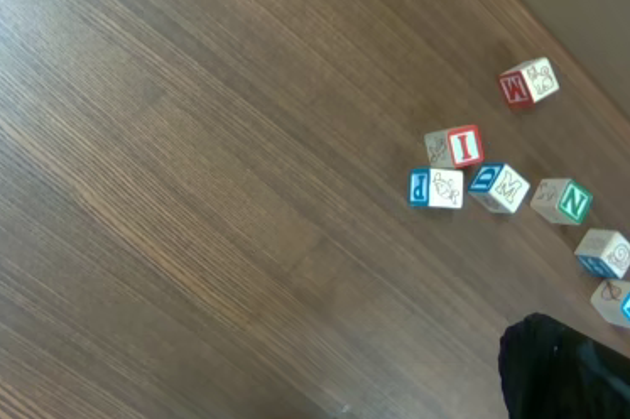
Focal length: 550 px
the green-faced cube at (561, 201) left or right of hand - right
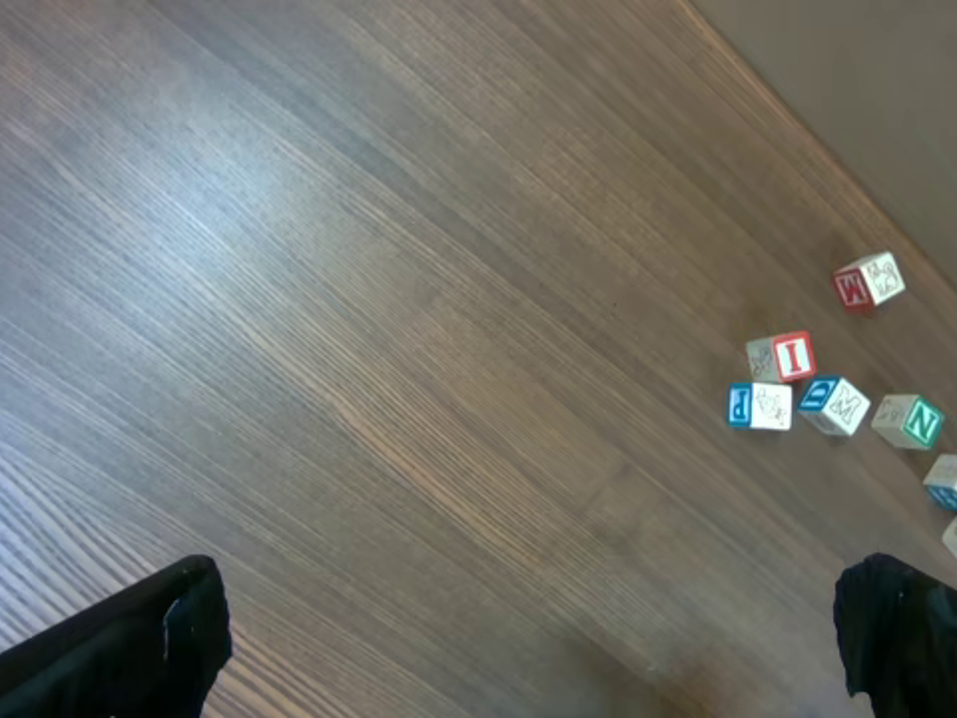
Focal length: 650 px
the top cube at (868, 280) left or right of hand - right
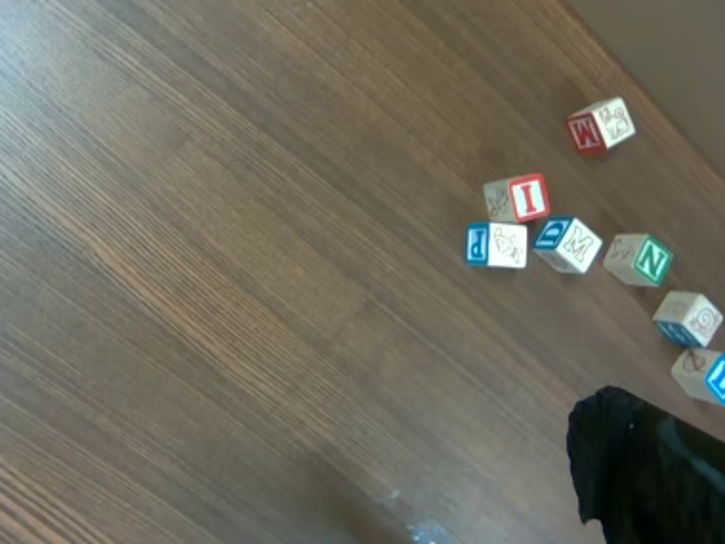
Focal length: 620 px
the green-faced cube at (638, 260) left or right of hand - right
